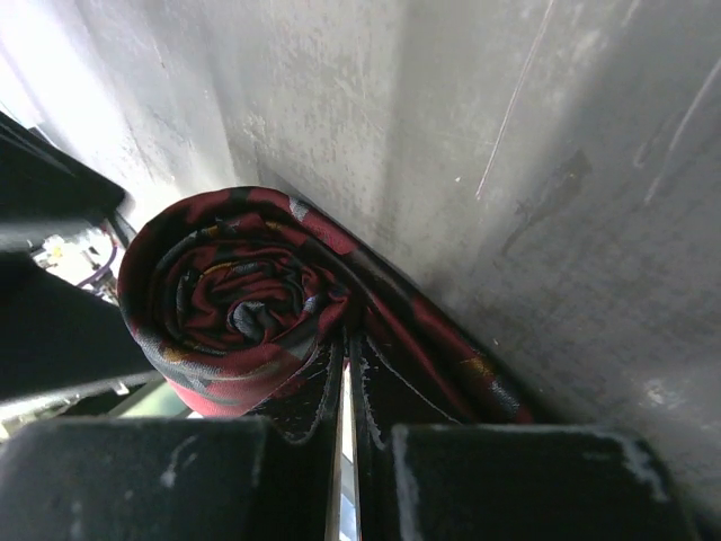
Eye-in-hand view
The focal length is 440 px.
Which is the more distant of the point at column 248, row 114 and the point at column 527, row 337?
the point at column 248, row 114

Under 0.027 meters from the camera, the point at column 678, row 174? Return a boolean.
false

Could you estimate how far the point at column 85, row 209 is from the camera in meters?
0.104 meters

